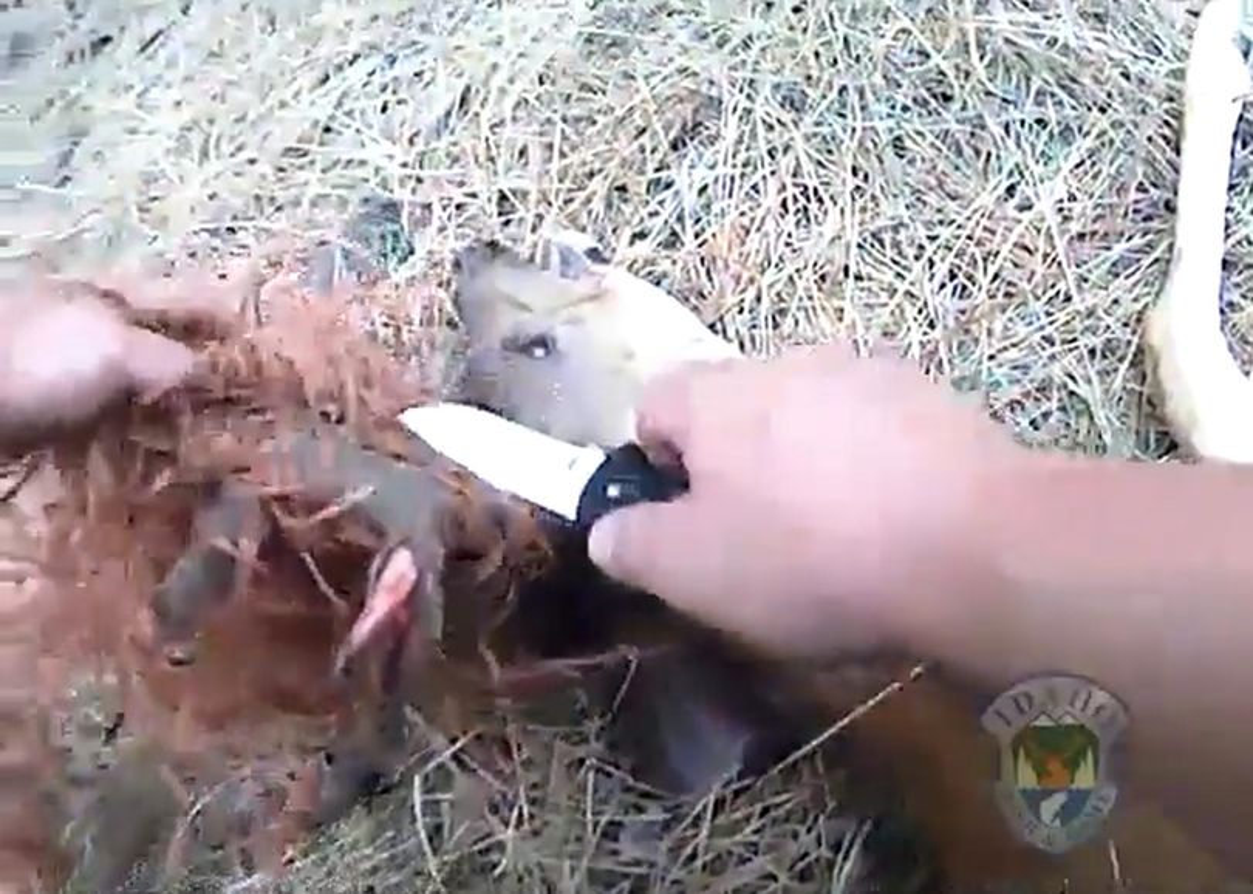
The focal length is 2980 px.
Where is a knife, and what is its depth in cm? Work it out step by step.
Position in the image: (545, 464)
Endpoints: (399, 418), (684, 492)
Apparent span = sqrt((684 - 399)**2 + (492 - 418)**2) = 294 px
True span ~ 10.5 cm
Distance from the camera = focal length * true span / apparent span = 2980 * 10.5 / 294 = 106.4 cm
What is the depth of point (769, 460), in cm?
99.6
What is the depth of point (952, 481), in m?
0.977
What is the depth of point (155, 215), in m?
1.481
